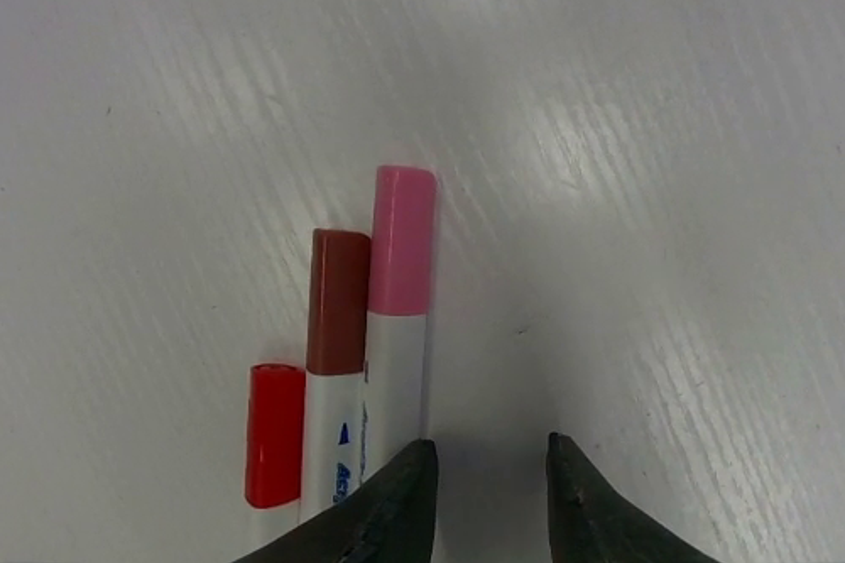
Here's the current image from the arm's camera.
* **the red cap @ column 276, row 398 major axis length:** 3 centimeters
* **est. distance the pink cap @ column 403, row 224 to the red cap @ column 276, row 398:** 5 centimeters
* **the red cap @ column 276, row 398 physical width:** 1 centimeter
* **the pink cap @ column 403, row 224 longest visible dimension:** 3 centimeters
